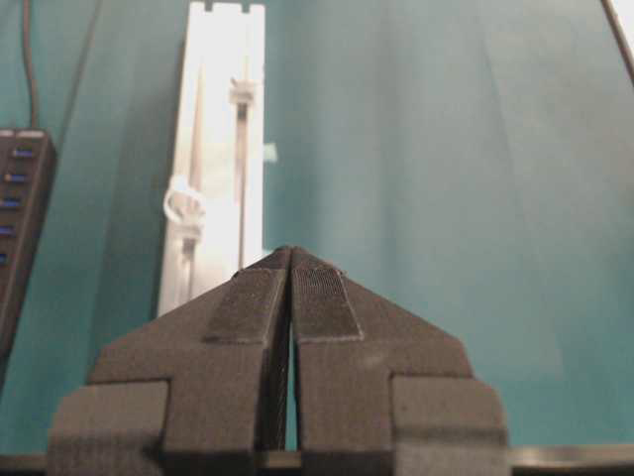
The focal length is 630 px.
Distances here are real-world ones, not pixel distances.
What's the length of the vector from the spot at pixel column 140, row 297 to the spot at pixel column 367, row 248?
15.1 cm
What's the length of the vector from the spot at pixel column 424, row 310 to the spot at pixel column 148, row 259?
18.1 cm
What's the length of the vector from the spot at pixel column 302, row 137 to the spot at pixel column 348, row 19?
14.9 cm
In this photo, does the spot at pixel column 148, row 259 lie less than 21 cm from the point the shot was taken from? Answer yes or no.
no
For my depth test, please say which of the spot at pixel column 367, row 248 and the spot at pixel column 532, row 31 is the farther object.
the spot at pixel column 532, row 31
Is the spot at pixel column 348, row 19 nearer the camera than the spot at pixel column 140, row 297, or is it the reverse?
the spot at pixel column 140, row 297
